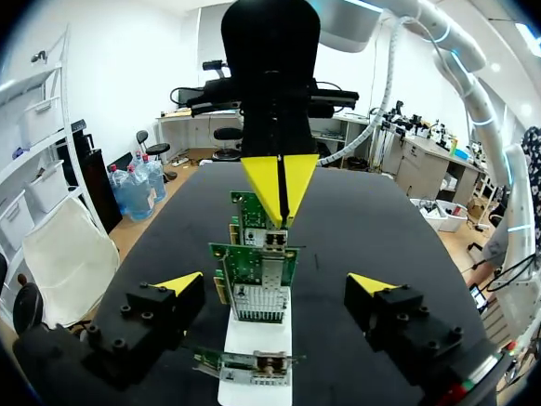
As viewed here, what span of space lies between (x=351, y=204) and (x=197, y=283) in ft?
1.456

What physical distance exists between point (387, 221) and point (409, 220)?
78mm

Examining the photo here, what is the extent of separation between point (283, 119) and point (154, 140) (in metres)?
2.853

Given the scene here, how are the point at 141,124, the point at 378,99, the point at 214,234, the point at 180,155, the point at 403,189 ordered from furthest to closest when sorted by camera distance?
1. the point at 180,155
2. the point at 378,99
3. the point at 141,124
4. the point at 403,189
5. the point at 214,234

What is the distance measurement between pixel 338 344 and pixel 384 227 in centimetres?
29.2

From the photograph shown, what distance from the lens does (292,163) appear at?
11.1 centimetres

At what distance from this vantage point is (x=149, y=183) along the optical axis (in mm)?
1542

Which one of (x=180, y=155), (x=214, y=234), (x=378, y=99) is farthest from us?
(x=180, y=155)

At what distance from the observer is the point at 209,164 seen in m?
0.646

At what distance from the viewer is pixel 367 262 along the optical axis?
306 mm

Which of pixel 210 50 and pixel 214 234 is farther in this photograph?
pixel 210 50

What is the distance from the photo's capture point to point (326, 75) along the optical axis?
91.94 inches

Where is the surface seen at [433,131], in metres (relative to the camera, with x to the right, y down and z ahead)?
(2.415, -1.076, 2.001)

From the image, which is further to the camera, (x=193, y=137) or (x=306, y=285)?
(x=193, y=137)

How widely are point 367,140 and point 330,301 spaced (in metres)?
2.723

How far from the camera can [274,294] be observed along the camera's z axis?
0.525 feet

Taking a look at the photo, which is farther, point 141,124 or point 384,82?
point 384,82

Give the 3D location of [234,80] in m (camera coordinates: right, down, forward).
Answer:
(-0.029, -0.098, 0.132)

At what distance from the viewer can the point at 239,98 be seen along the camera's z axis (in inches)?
5.42

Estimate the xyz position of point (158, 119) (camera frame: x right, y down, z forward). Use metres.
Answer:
(-1.539, -1.148, 2.188)

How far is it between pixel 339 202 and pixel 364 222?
0.092 m

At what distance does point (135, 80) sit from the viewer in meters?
1.593

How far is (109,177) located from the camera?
4.514 ft
